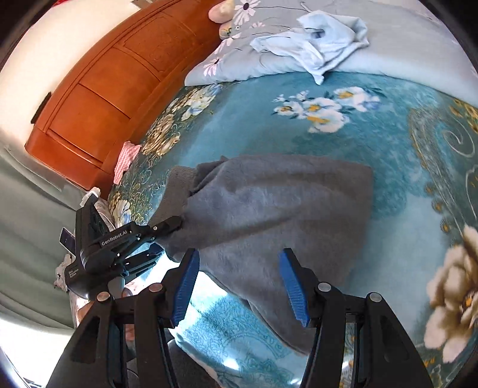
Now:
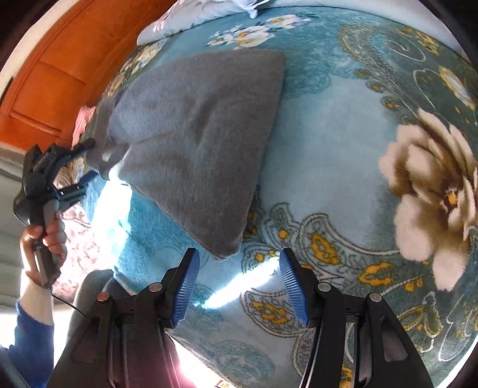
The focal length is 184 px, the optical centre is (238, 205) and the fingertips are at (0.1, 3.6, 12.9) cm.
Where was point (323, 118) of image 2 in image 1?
[398, 243]
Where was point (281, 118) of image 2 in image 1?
[366, 239]
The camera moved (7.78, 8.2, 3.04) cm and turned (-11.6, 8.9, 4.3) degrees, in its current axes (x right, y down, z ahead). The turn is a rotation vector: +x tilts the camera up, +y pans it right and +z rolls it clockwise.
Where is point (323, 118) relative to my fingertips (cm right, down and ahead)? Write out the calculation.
Same point in image 1: (398, 243)
Lens distortion: too large to triangulate
Estimated depth ≈ 14.6 cm
Right of the camera ≈ 8.1 cm
Down from the camera ≈ -8.3 cm
Offset = (right, down, depth) − fingertips = (8.1, -8.3, 14.6) − (0.1, 3.6, 12.9) = (8.0, -11.9, 1.7) cm
Between the fingers? no
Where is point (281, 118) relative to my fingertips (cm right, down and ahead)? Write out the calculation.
Same point in image 1: (366, 239)
Lens distortion: too large to triangulate
Estimated depth ≈ 16.6 cm
Right of the camera ≈ 4.3 cm
Down from the camera ≈ -8.7 cm
Offset = (right, down, depth) − fingertips = (4.3, -8.7, 16.6) − (0.1, 3.6, 12.9) = (4.2, -12.3, 3.7) cm
Between the fingers? no
